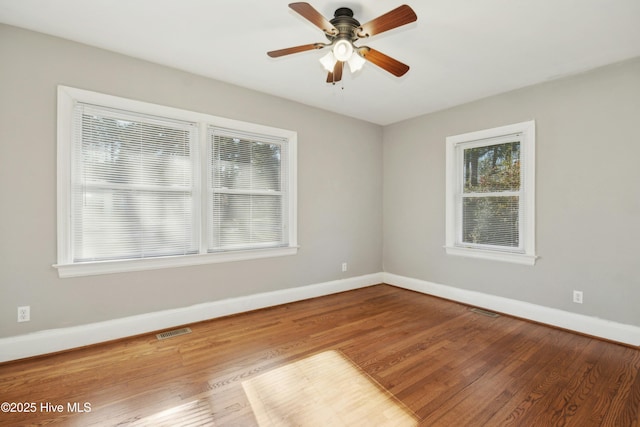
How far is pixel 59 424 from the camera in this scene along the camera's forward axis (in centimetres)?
162

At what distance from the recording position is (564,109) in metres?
3.02

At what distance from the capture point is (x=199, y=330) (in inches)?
114

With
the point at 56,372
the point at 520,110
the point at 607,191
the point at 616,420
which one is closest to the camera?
the point at 616,420

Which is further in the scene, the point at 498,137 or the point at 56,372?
the point at 498,137

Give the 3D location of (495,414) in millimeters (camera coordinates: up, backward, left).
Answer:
(-1209, -1736, -1055)

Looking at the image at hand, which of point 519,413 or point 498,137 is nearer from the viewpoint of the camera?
point 519,413

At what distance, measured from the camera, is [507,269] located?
3.43 m

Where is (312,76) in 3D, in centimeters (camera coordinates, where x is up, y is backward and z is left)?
(147, -311, 8)

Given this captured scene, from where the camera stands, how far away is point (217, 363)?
2.29 metres

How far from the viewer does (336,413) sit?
174cm

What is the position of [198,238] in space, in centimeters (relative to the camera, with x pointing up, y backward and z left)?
(-27, -312, 131)

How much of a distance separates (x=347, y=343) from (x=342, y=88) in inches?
109

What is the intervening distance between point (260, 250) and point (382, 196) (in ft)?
7.76

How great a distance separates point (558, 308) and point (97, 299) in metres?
4.55

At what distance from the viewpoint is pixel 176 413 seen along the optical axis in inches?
67.7

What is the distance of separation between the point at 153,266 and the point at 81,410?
4.30 ft

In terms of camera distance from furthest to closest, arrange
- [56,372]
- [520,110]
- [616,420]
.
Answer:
[520,110]
[56,372]
[616,420]

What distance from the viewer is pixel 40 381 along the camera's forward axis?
6.63 ft

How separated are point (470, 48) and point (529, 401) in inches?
109

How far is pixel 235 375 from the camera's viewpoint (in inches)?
83.8

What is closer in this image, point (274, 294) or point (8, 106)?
point (8, 106)

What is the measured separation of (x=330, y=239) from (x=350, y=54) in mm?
2663
